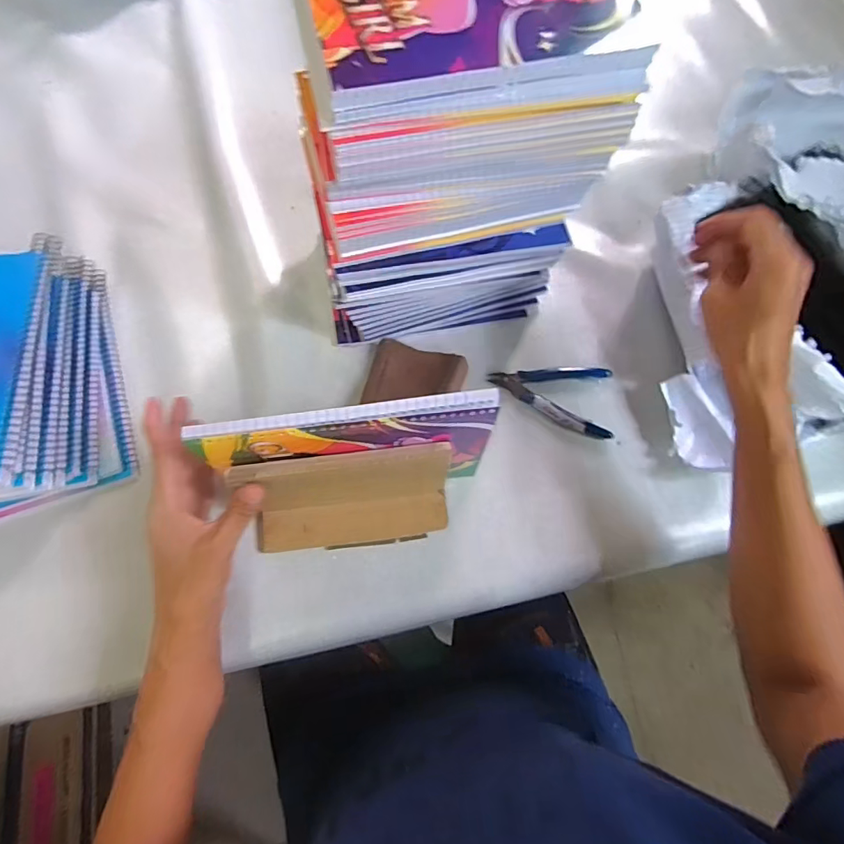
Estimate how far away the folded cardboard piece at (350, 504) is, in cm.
39.0
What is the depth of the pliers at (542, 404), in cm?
48.2
